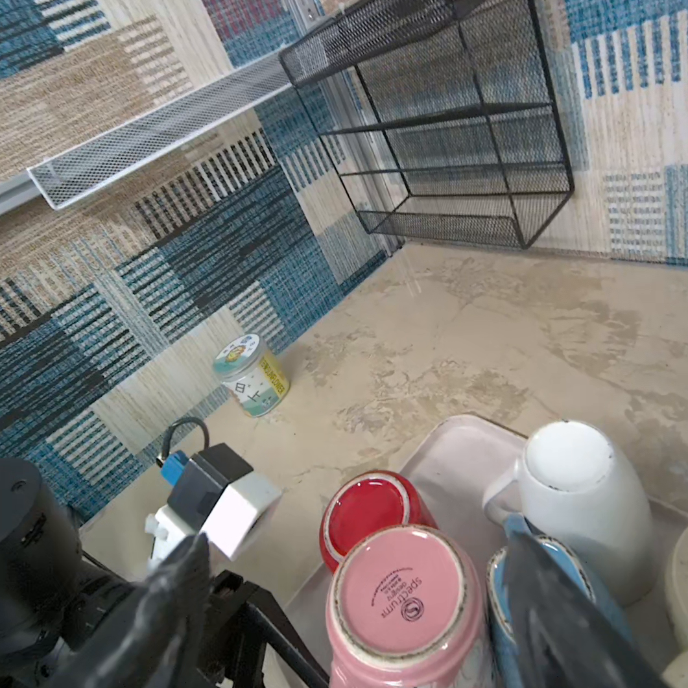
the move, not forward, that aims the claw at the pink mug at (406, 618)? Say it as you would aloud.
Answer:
right: one inch, down: five inches
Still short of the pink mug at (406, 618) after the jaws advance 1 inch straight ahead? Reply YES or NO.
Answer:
YES
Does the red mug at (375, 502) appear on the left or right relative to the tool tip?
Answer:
right
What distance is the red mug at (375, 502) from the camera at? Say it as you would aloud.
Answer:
thirteen inches
